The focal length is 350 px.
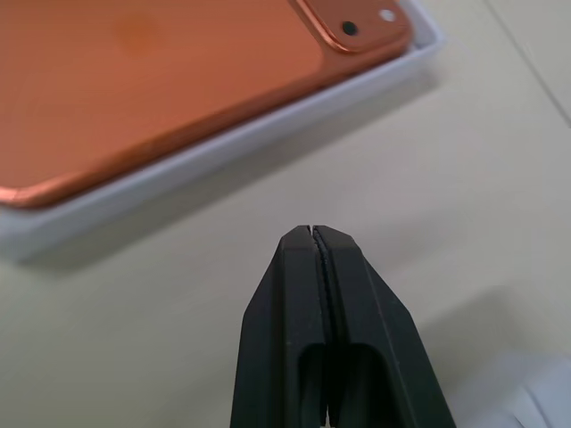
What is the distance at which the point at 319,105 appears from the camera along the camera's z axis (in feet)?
0.465

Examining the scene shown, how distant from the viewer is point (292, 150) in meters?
0.137

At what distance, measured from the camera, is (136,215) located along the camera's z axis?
116 mm

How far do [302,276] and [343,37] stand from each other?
0.117m

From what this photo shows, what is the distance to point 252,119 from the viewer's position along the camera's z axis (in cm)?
13.3

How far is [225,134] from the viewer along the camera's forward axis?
12.8cm

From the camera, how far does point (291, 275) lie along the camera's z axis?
0.069 m

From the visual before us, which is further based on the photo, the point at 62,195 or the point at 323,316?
the point at 62,195

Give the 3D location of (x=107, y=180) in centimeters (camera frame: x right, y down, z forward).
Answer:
(-5.6, -1.1, 11.4)

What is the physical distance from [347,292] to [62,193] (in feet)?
0.306

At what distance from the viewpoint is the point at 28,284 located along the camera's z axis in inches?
4.11

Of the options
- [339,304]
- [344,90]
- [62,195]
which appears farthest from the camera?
[344,90]

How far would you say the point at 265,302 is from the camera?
6.7 centimetres

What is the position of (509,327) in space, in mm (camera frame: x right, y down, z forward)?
(89, 44, 135)

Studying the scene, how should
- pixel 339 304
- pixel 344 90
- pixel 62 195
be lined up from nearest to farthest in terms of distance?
pixel 339 304 → pixel 62 195 → pixel 344 90

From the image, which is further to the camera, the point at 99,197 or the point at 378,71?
the point at 378,71

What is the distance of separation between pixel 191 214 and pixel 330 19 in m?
0.100

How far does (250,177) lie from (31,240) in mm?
72

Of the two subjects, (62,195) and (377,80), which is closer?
(62,195)

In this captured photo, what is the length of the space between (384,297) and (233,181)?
76 mm

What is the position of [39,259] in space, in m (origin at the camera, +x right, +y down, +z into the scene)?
(-0.074, 0.014, 0.106)

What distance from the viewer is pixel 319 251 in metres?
0.079

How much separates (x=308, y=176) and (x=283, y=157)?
1.2cm
